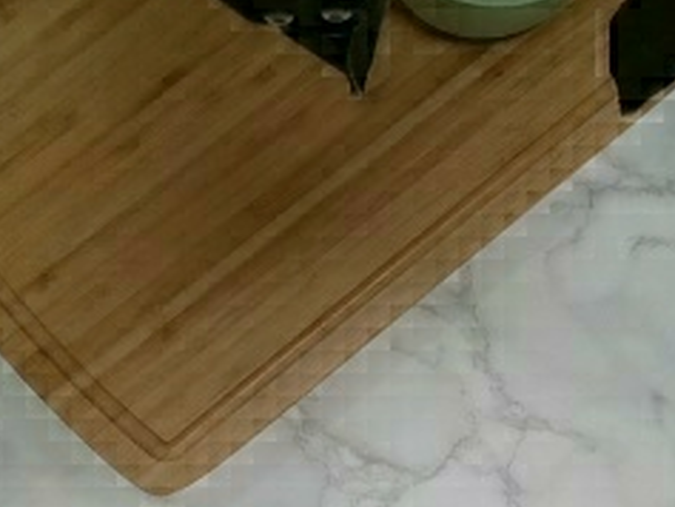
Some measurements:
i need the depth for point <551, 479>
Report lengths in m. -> Roughly 0.438 m
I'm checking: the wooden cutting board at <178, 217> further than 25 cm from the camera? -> Yes
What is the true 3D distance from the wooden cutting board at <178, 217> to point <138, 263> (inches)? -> Roughly 1.2 in
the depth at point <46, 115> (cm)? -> Roughly 45.2 cm
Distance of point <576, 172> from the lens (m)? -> Roughly 0.459 m
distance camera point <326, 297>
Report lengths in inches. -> Roughly 17.2 in
